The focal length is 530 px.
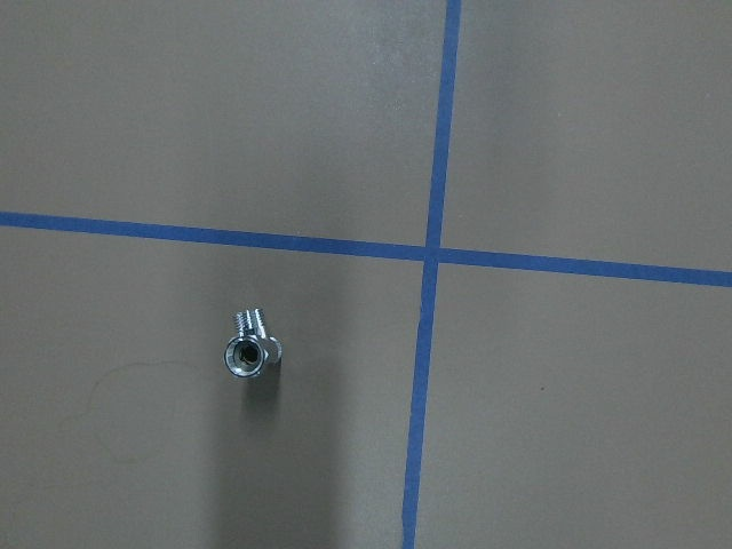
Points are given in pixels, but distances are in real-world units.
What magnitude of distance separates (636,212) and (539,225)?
0.214 feet

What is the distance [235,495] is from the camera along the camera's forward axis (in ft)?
1.19

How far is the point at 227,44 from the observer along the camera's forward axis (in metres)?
0.37

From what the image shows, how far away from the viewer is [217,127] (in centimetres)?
37.1

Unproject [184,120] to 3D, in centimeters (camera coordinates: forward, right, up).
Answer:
(37.2, -12.8, 10.7)

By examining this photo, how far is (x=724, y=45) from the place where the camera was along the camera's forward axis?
13.96 inches

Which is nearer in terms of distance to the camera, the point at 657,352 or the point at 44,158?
the point at 657,352

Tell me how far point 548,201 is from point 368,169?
12.4 cm

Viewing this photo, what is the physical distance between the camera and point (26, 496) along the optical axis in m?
0.37

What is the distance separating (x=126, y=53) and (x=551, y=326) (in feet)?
1.16

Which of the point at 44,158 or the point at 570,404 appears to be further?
the point at 44,158

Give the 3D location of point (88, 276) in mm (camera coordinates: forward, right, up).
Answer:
(372, -196, -3)

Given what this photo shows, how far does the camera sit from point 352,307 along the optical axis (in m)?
0.36

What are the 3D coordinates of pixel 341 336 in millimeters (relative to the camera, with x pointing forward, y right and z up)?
(361, -17, -44)

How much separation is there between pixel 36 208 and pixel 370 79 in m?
0.25

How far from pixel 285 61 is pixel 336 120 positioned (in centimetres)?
5.6

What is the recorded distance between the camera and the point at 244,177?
0.37m

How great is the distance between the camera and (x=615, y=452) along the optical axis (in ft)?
1.15

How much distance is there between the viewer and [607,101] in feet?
1.17

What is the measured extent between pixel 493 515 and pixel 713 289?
210 mm
